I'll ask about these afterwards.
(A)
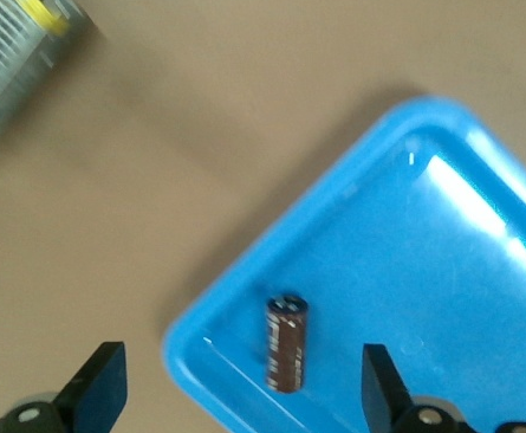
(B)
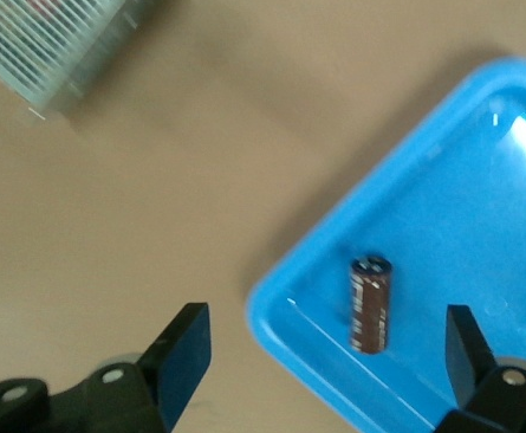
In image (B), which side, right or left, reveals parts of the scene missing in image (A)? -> Left.
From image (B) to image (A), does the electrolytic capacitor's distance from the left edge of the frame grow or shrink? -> Shrink.
